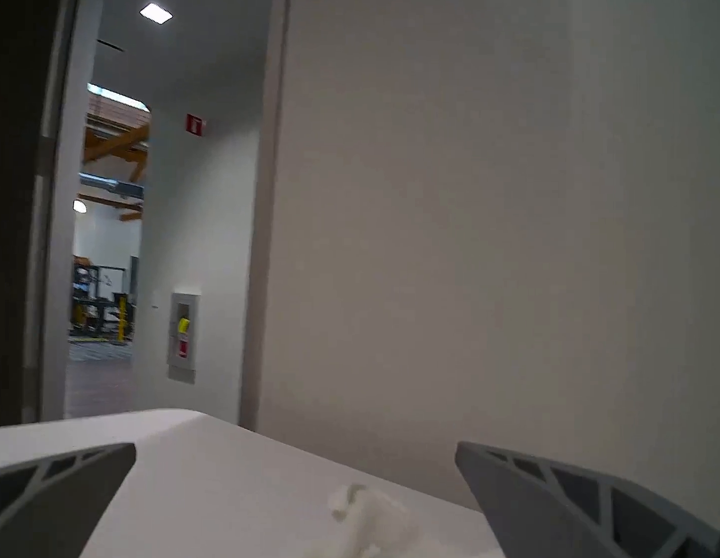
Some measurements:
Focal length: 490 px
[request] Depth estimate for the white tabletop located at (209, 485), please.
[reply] 36.3 centimeters
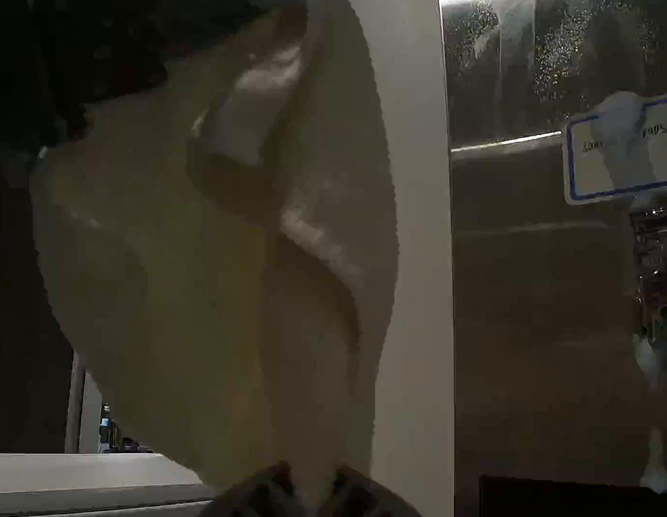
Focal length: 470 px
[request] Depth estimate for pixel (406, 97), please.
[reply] 46.4 centimeters
